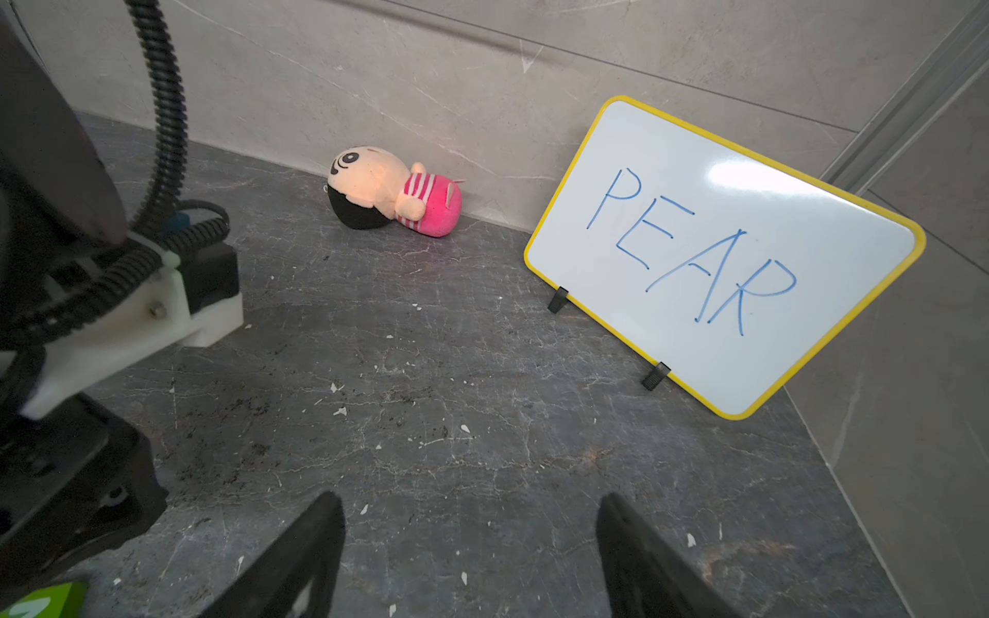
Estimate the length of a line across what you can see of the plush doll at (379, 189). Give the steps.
Actual size ≈ 16.8 cm
Edges: (327, 184), (461, 198)
Size in pixels = √((461 - 327)² + (198 - 184)²) = 135 px
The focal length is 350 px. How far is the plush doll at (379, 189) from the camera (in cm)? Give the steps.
Depth = focal length × actual size / size in pixels = 350 × 16.8 / 135 = 43.6 cm
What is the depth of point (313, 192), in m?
0.52
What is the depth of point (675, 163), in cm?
36.4
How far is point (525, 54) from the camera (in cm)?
44.4
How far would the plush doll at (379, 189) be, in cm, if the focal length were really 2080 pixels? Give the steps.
Depth = focal length × actual size / size in pixels = 2080 × 16.8 / 135 = 258.8 cm
